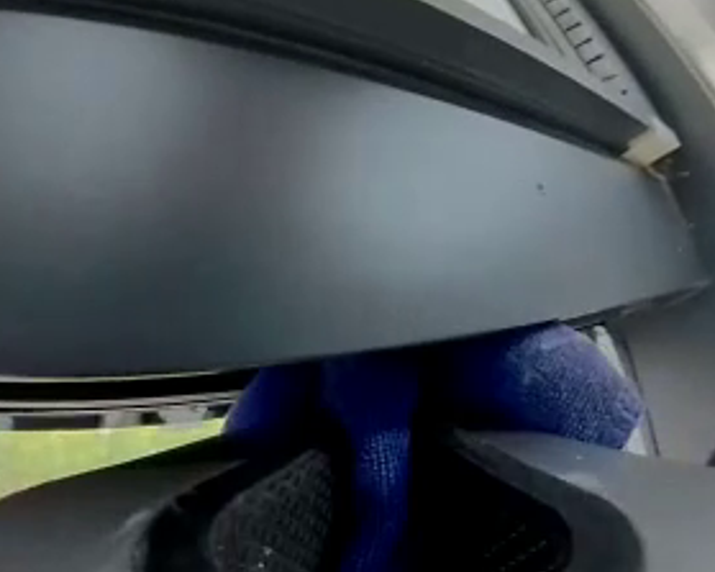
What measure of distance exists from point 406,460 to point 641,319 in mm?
197

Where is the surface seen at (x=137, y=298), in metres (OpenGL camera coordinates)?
(-0.034, -0.003, -0.057)

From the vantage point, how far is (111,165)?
0.193 feet

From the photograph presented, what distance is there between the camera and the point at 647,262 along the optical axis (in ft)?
0.431

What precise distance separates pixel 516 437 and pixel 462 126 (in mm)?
85

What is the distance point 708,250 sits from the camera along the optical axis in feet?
0.566

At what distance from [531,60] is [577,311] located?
8.2cm

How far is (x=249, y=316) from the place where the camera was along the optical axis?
2.56 inches

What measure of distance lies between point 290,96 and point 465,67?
0.191 feet

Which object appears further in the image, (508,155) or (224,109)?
(508,155)

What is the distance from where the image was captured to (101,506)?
54 mm

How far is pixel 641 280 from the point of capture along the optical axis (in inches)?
4.95

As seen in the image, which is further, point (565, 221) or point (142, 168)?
point (565, 221)

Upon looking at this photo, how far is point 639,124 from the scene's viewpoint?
0.451 ft

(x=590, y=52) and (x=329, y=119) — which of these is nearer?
(x=329, y=119)

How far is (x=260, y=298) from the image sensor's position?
0.067m

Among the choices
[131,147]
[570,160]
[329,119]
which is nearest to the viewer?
[131,147]

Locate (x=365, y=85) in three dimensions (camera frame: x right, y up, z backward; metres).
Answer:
(0.002, 0.053, -0.094)

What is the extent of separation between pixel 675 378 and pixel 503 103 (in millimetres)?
201

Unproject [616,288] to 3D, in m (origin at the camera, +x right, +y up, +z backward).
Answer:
(0.087, -0.003, -0.117)

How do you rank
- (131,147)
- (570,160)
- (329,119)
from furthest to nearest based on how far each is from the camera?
(570,160), (329,119), (131,147)

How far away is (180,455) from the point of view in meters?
0.076
